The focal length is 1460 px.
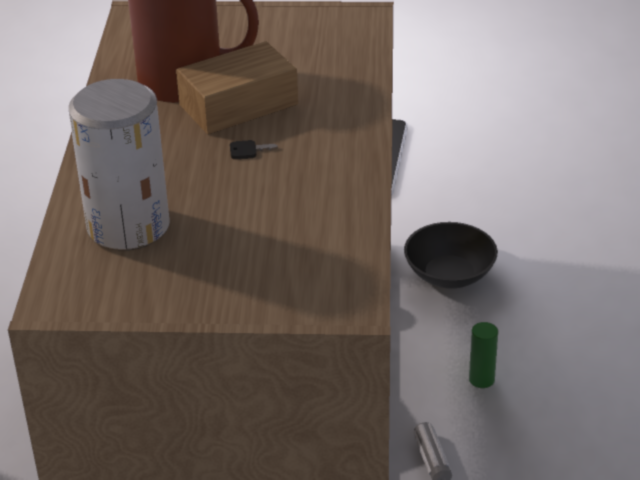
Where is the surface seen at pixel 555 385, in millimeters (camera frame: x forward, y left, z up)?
(1455, -235, -145)

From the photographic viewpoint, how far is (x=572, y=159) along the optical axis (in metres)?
1.760

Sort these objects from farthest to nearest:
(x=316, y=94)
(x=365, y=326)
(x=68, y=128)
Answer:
(x=68, y=128), (x=316, y=94), (x=365, y=326)

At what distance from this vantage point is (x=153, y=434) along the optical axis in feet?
3.721

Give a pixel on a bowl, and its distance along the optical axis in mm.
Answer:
(450,254), 1614 mm

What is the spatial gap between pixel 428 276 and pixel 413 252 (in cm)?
6.0

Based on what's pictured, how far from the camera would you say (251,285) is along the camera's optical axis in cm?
110.7

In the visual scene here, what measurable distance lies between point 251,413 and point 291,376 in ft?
0.167

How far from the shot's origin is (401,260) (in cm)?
161.5

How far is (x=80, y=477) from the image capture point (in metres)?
1.169

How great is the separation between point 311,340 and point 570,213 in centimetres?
68.6

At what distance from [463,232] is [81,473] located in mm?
600

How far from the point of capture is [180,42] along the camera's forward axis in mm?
1272

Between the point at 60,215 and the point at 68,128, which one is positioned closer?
the point at 60,215

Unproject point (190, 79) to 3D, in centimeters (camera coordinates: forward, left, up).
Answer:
(126.6, 11.3, 14.0)

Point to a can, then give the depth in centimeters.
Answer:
(120, 163), 108.7 centimeters

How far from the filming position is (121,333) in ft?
3.509

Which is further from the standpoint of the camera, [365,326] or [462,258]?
[462,258]

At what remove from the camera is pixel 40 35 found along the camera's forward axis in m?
2.019
